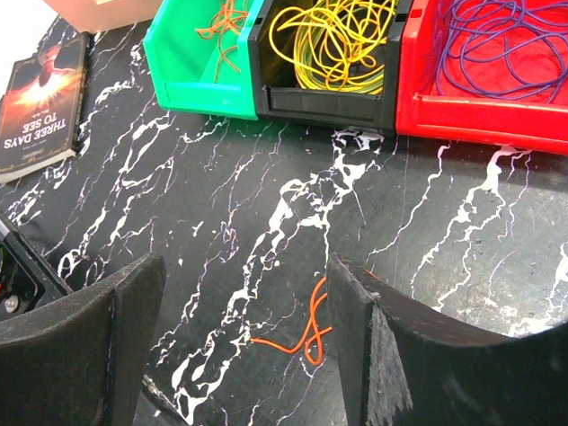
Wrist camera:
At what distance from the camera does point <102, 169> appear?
It's about 450 mm away.

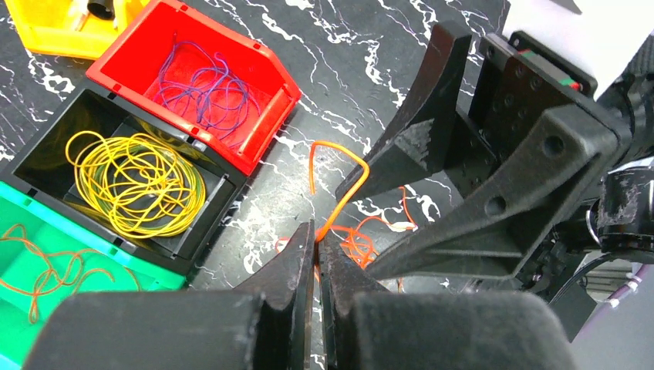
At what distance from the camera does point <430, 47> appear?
It's about 177 mm away.

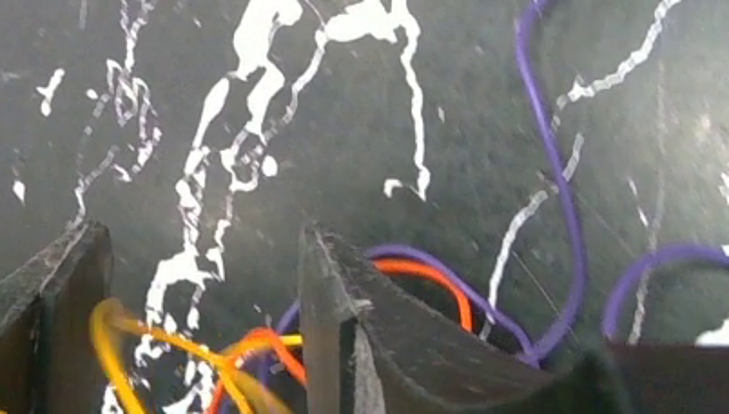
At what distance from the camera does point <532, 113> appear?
It's about 181 mm away.

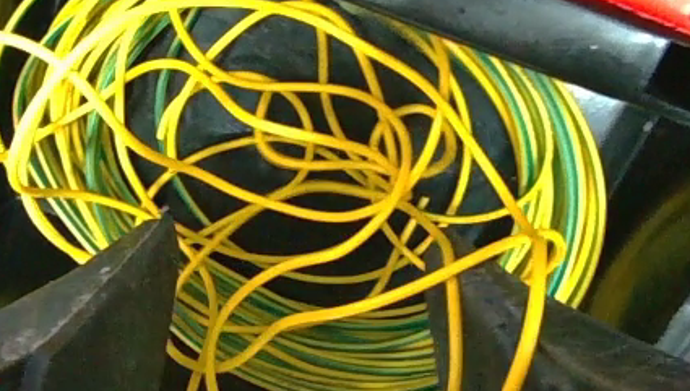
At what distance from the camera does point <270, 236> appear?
It's about 181 mm away.

